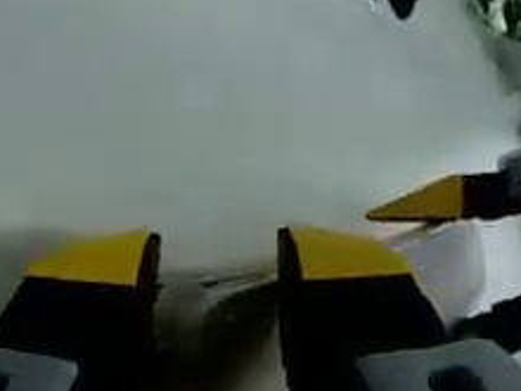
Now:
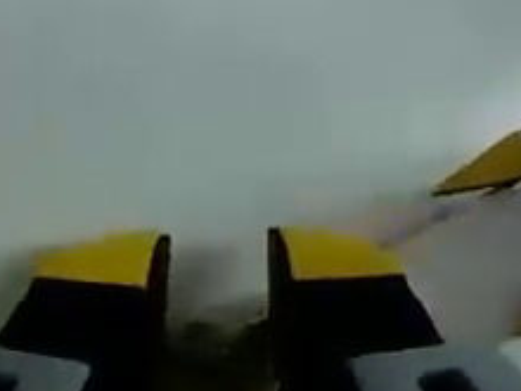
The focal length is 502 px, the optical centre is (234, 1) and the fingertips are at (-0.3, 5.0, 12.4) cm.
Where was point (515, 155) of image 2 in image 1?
[450, 196]
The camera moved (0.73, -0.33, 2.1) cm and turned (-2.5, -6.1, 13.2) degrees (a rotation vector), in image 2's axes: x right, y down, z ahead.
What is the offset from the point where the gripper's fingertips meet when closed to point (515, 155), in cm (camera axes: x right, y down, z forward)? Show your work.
Match in image 1: (450, 196)
Lens distortion: too large to triangulate
Depth by eye: about 18.5 cm
Right of the camera: about 12.2 cm
Down from the camera: about 6.7 cm
Offset = (right, down, depth) - fingertips = (12.2, 6.7, 18.5) - (-0.3, 5.0, 12.4) = (12.5, 1.7, 6.1) cm
Is that point where the fingertips would close? no
